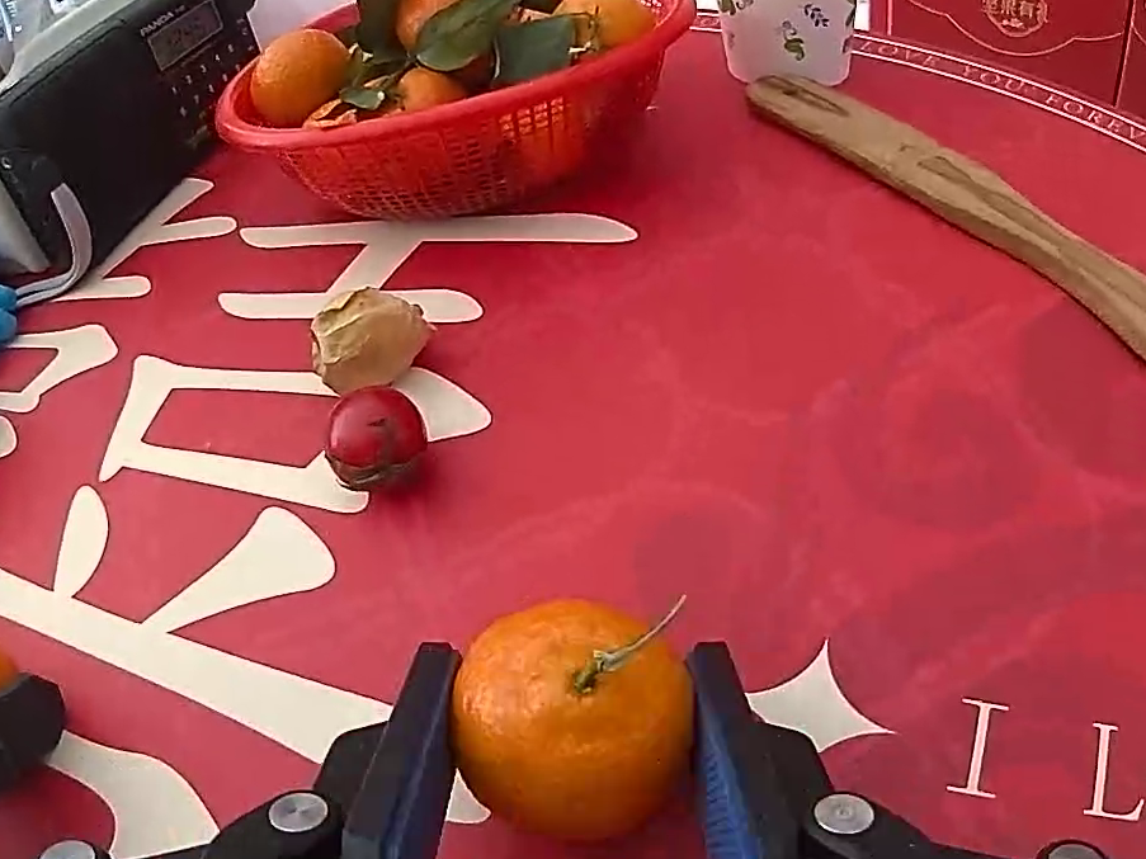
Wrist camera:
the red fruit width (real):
23 mm
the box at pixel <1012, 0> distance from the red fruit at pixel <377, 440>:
1265 mm
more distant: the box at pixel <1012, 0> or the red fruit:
the box
